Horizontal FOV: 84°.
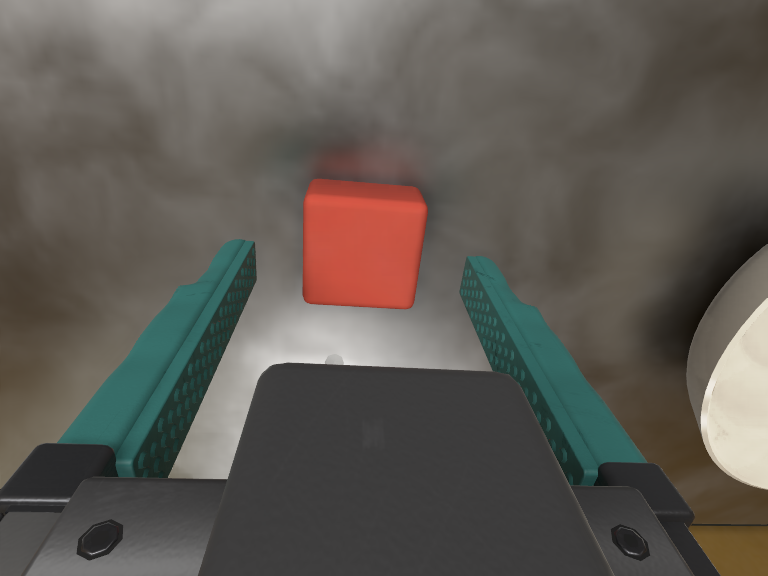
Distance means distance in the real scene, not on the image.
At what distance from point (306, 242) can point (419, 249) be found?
1.83 inches

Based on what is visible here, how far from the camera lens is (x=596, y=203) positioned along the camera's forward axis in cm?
20.4

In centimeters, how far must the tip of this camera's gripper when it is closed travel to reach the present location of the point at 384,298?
2.5

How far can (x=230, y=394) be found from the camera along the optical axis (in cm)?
24.7

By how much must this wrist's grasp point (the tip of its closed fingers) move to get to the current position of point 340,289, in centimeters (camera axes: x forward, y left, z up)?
(1.6, 1.0, -0.9)

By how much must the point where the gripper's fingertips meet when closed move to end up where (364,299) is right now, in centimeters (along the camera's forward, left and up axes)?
(1.9, 0.0, -1.3)

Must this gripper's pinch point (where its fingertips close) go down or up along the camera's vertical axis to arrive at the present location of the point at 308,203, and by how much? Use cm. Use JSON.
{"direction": "up", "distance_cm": 2.5}

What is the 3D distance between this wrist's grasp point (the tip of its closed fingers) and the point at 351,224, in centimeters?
1.8

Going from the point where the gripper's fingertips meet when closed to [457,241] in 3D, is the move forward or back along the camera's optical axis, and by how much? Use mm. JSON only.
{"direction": "forward", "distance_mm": 41}

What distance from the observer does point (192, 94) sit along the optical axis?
17.2cm

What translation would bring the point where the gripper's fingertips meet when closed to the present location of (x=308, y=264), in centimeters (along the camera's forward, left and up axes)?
(1.0, 2.3, 0.2)

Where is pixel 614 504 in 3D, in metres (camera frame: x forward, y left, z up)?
(0.062, -0.034, -0.032)

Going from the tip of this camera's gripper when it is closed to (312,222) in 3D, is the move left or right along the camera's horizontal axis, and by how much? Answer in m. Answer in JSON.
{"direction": "left", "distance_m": 0.019}

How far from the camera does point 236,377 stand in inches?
9.50

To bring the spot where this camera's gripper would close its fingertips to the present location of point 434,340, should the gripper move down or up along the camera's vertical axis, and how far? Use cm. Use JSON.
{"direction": "down", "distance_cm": 3.7}

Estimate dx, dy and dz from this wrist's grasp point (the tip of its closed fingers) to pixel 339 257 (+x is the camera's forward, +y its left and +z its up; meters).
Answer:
(0.009, 0.010, 0.005)

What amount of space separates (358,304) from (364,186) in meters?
0.051

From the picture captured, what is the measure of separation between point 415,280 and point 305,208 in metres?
0.055

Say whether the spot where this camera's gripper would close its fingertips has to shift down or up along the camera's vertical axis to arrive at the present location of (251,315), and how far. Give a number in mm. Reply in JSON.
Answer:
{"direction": "down", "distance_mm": 22}

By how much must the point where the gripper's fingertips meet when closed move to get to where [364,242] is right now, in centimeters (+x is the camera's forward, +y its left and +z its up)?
(0.6, -0.1, 1.1)
